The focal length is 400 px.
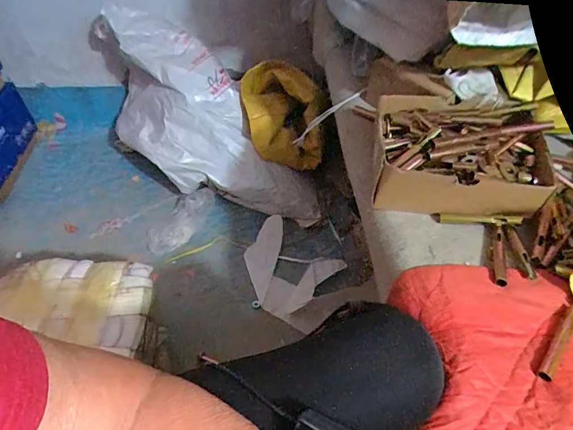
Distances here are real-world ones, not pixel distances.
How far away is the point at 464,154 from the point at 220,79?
2.878 feet

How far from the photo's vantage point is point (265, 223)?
3.268ft

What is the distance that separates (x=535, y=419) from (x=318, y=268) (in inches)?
23.67

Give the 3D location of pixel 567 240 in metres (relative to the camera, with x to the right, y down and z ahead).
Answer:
(0.310, 0.028, 0.439)

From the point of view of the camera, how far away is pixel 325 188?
1.042 m

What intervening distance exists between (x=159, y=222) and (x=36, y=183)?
415 mm

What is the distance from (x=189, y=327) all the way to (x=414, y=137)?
0.611m

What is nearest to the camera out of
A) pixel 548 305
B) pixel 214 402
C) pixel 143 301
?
pixel 214 402

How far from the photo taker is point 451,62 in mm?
565

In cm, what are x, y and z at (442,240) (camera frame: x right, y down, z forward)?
(18.0, 3.0, 45.6)

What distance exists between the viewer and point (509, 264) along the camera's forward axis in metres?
0.418

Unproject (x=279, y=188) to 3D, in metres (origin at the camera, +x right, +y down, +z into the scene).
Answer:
(-0.018, -0.067, 1.008)

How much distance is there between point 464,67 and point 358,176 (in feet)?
0.816

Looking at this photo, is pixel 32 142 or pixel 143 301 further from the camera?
pixel 32 142

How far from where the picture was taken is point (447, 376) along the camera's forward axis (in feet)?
1.079

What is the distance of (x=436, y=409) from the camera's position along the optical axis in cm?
31.7

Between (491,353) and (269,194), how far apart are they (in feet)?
2.365

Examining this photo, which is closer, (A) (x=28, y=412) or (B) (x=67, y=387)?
(A) (x=28, y=412)

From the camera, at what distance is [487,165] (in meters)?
0.457

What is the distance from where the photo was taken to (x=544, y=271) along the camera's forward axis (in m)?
0.414

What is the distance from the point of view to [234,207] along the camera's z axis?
41.01 inches

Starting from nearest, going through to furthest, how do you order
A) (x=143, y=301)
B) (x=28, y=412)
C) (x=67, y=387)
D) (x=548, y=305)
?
1. (x=28, y=412)
2. (x=67, y=387)
3. (x=548, y=305)
4. (x=143, y=301)

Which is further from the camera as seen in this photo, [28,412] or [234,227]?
[234,227]
